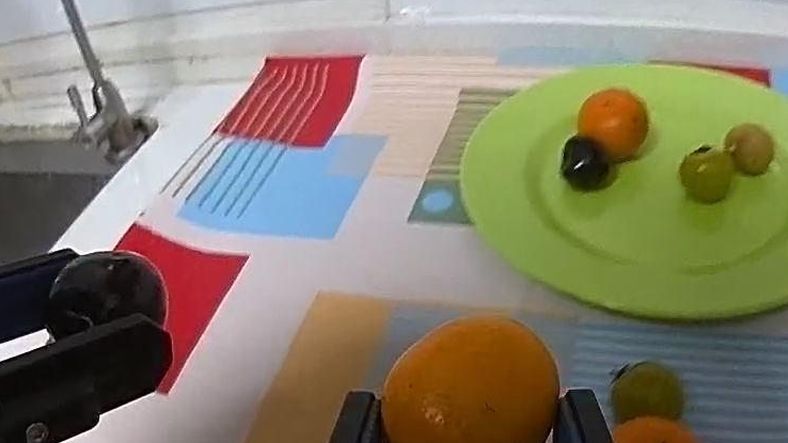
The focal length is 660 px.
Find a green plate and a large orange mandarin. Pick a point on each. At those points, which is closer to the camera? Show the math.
Green plate: at (633, 247), depth: about 31.4 cm
Large orange mandarin: at (610, 117), depth: about 34.8 cm
Compare the depths: 31.4 < 34.8
Answer: green plate
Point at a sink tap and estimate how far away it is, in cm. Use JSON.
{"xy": [106, 127], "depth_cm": 46.0}
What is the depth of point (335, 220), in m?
0.361
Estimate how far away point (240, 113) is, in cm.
44.6
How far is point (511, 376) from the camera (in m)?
0.113
